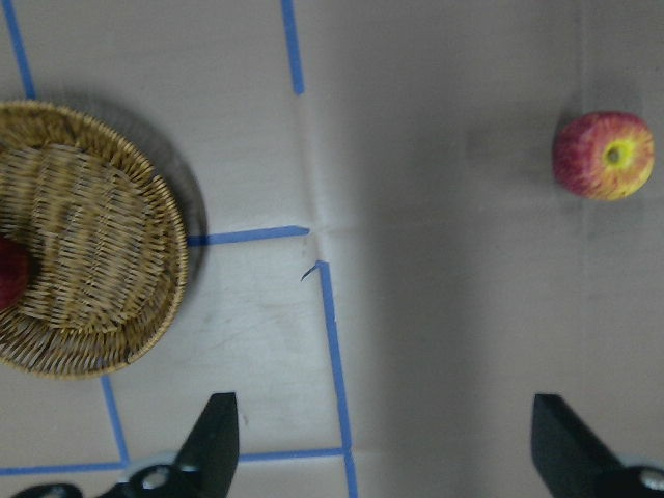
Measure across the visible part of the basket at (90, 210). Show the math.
True size ~ 23.2 cm
Opposite edges: (93, 118), (93, 376)
Size in the image = 376 - 118 = 258 px
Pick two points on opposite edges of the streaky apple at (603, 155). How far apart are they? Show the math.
True size ~ 6.6 cm
Opposite edges: (603, 111), (603, 199)
Size in the image = 199 - 111 = 88 px
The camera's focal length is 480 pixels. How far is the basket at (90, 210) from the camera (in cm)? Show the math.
Distance from the camera = focal length * true size / size in the image = 480 * 23.2 / 258 = 43.2 cm
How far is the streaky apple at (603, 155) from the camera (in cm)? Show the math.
Distance from the camera = focal length * true size / size in the image = 480 * 6.6 / 88 = 36.0 cm
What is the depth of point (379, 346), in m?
0.46
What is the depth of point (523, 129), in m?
0.42
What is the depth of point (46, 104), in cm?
38.2
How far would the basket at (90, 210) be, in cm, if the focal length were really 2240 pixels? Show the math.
Distance from the camera = focal length * true size / size in the image = 2240 * 23.2 / 258 = 201.4 cm
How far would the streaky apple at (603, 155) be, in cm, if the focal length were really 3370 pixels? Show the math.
Distance from the camera = focal length * true size / size in the image = 3370 * 6.6 / 88 = 252.8 cm
